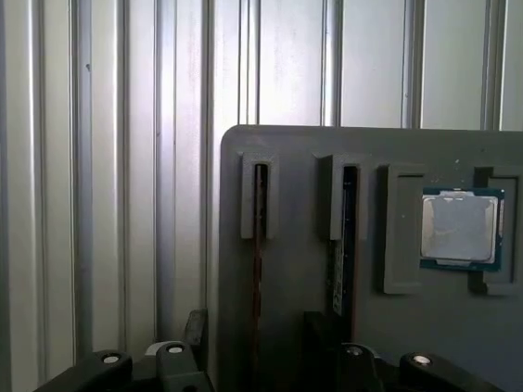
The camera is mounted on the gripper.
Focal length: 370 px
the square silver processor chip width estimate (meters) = 0.032
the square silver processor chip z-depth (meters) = 0.162
